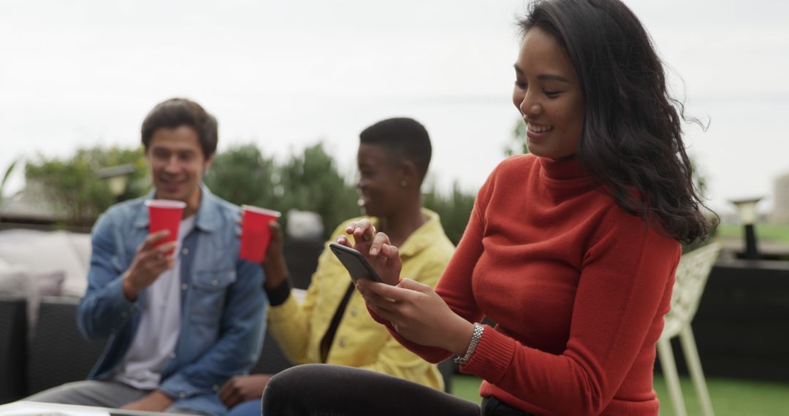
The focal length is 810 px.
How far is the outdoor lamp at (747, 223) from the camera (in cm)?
501.2
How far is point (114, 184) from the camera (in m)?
5.023
